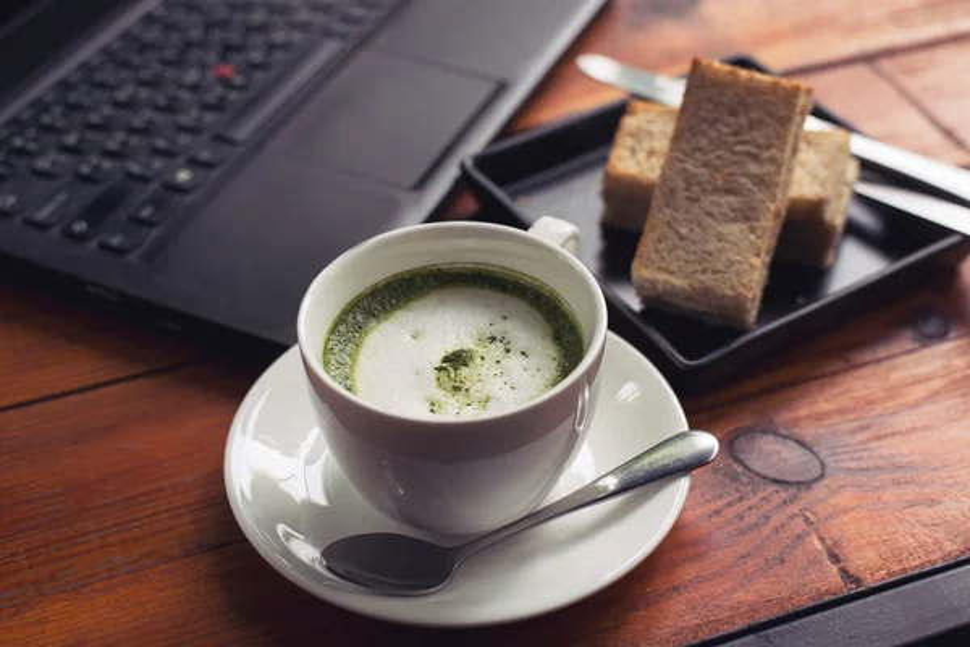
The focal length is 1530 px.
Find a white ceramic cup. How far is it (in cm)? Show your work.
Location: (476, 447)
Edge pixels: (434, 531), (485, 227)
Size in the image = √((485 − 434)² + (531 − 227)²) = 308 px
Actual size ≈ 9.5 cm
Depth = focal length × actual size / size in the image = 1530 × 9.5 / 308 = 47.2 cm
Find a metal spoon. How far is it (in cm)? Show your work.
Location: (442, 563)
Edge pixels: (341, 576), (716, 447)
Size in the image = √((716 − 341)² + (576 − 447)²) = 397 px
Actual size ≈ 12.4 cm
Depth = focal length × actual size / size in the image = 1530 × 12.4 / 397 = 47.8 cm
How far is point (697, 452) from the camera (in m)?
0.49
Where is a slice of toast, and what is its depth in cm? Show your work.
Location: (721, 196)
Edge pixels: (689, 312), (754, 73)
Size in the image = √((754 − 689)² + (312 − 73)²) = 248 px
Actual size ≈ 9.8 cm
Depth = focal length × actual size / size in the image = 1530 × 9.8 / 248 = 60.5 cm
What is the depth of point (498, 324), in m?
0.50
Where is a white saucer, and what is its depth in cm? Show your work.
Location: (490, 579)
Edge pixels: (231, 502), (681, 505)
Size in the image = √((681 − 231)² + (505 − 502)²) = 450 px
Actual size ≈ 14.5 cm
Depth = focal length × actual size / size in the image = 1530 × 14.5 / 450 = 49.3 cm
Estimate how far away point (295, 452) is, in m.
0.52
